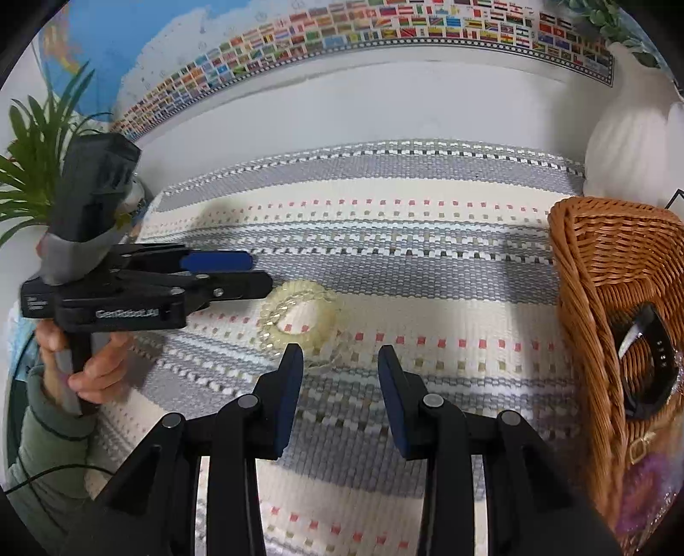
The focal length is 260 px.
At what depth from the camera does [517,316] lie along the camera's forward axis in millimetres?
140

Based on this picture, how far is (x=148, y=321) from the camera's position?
0.327 feet

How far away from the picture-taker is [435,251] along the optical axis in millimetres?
182

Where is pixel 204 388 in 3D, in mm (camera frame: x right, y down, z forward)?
(-101, 77, 166)

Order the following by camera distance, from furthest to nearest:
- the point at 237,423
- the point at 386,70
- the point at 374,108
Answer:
the point at 374,108
the point at 386,70
the point at 237,423

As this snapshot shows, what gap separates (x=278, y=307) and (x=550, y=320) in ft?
0.619

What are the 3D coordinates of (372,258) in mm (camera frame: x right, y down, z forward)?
(24, -20, 194)

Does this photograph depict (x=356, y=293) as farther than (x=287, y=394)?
Yes

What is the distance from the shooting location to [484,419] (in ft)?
0.231

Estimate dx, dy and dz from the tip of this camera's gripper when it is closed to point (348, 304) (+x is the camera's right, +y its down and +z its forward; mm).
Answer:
(4, -24, 48)

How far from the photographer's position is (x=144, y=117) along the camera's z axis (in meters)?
0.258

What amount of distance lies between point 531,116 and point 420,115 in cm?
12.6

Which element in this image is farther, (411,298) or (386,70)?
(386,70)

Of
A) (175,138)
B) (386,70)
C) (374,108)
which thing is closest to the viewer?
(386,70)

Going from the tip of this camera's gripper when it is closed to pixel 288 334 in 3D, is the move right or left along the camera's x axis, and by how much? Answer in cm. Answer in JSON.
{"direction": "left", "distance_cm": 3.6}

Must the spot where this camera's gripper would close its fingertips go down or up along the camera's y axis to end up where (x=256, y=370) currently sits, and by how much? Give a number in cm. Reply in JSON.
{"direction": "down", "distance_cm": 2.2}

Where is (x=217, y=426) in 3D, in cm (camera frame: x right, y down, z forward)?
(-3.6, 4.1, 6.3)

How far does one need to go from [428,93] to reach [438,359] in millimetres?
243

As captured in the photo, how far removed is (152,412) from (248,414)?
177 mm

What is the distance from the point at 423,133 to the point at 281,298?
223 millimetres

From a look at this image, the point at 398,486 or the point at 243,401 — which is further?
the point at 398,486

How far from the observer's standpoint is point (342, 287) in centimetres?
18.6

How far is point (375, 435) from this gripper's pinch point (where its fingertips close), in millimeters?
49

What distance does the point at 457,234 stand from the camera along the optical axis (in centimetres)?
18.5

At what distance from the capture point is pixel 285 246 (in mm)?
224

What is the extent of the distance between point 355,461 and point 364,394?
4.0 cm

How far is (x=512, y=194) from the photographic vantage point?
0.619ft
